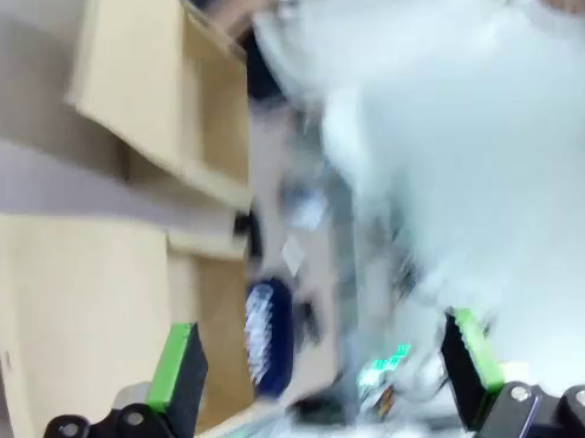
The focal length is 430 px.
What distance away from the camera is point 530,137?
9.778 feet

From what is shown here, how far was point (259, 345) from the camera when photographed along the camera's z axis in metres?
0.728

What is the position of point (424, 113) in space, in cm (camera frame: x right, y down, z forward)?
(98.2, -78.2, 302.2)

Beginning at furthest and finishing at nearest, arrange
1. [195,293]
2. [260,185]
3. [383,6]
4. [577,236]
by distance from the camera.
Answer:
[577,236], [260,185], [383,6], [195,293]

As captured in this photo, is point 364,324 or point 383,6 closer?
point 383,6

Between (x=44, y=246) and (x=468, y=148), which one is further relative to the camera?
(x=468, y=148)

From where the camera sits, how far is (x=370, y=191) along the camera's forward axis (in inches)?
96.52

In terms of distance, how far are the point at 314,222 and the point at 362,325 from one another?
38.69 inches

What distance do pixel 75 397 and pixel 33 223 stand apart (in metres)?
0.146

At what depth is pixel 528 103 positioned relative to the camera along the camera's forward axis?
2775mm

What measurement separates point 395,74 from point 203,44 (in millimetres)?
430

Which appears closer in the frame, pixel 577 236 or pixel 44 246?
pixel 44 246

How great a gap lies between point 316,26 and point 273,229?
0.444m

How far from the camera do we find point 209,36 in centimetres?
57.8

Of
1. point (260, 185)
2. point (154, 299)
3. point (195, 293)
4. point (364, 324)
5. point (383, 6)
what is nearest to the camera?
point (154, 299)

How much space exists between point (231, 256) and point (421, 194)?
3.043 metres

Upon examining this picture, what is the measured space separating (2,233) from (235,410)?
390 millimetres

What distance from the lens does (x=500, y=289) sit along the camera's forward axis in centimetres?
316.5

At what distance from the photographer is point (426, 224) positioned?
11.233ft

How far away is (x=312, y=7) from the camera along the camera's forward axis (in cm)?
79.3

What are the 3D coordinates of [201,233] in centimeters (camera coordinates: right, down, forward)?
(-14.4, 2.2, 66.7)

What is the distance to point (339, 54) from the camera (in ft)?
2.738

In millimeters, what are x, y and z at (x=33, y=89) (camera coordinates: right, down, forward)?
(-277, -138, 386)
